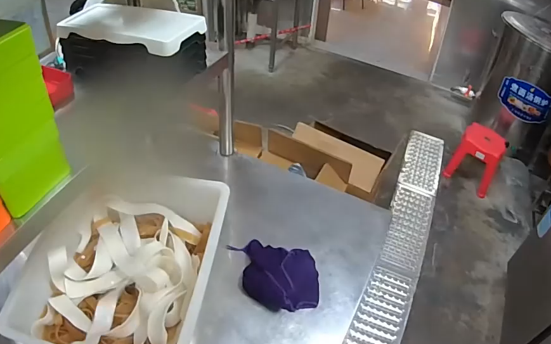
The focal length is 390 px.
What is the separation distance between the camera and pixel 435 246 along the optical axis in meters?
1.831

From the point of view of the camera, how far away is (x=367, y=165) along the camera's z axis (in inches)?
67.11

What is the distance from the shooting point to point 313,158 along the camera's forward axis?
5.494 ft

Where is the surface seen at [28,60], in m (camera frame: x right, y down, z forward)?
(-0.280, -0.131, 0.371)

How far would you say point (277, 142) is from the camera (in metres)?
1.766

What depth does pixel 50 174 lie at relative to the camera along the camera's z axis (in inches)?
18.26

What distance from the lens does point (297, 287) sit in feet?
2.321

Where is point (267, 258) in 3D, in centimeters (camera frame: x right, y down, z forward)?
(-1.5, 16.7, 73.9)

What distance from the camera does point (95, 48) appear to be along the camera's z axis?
0.639m

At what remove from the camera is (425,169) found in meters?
2.213

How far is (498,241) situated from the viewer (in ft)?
6.376

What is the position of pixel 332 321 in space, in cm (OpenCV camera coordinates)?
(11.1, 28.1, 69.6)
